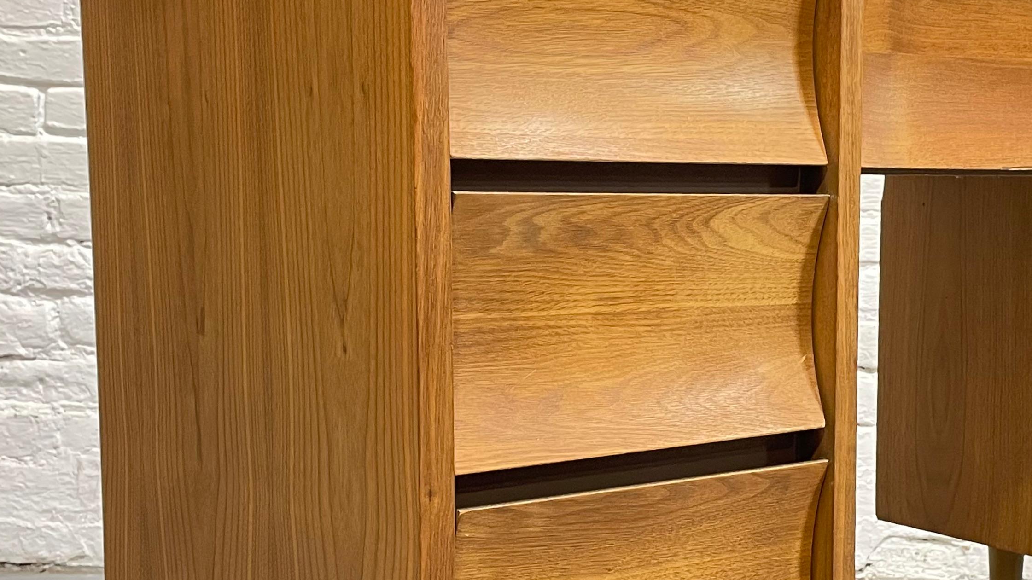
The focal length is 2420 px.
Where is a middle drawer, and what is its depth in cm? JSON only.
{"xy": [627, 322], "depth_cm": 150.8}
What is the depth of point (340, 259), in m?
1.45
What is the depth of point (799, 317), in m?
1.60
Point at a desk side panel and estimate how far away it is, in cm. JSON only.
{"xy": [266, 322], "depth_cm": 151.7}
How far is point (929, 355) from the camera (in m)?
2.25
